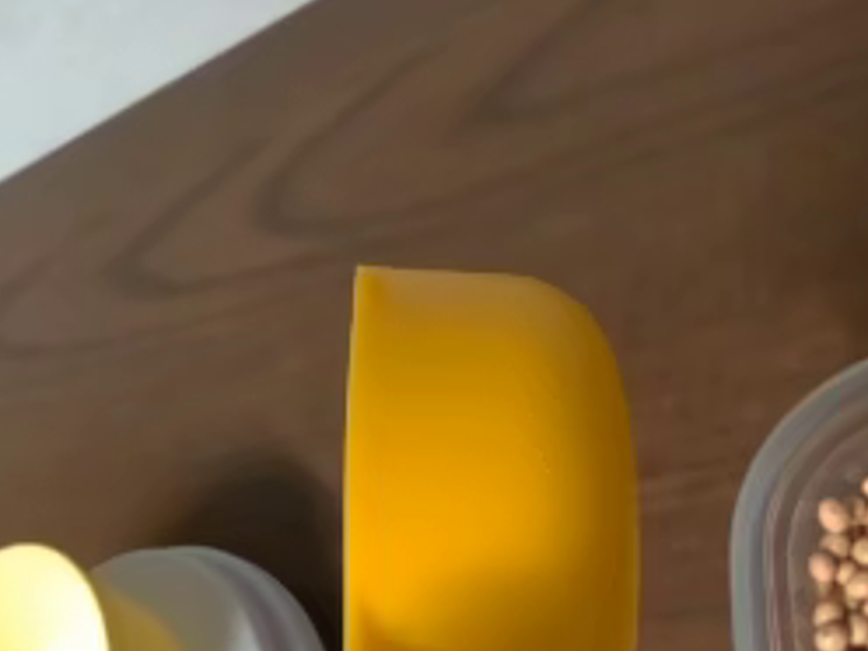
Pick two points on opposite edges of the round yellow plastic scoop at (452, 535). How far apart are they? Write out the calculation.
Actual size ~ 3.0 cm
Edge pixels: (344, 535), (635, 535)
Apparent size = 635 - 344 = 291 px
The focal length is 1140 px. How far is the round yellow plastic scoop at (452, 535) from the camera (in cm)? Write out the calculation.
Distance = focal length * actual size / apparent size = 1140 * 3.0 / 291 = 11.8 cm
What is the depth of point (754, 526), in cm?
22.3
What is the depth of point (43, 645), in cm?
38.2
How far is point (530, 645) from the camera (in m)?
0.11
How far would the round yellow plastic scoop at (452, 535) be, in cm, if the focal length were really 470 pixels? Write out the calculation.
Distance = focal length * actual size / apparent size = 470 * 3.0 / 291 = 4.8 cm
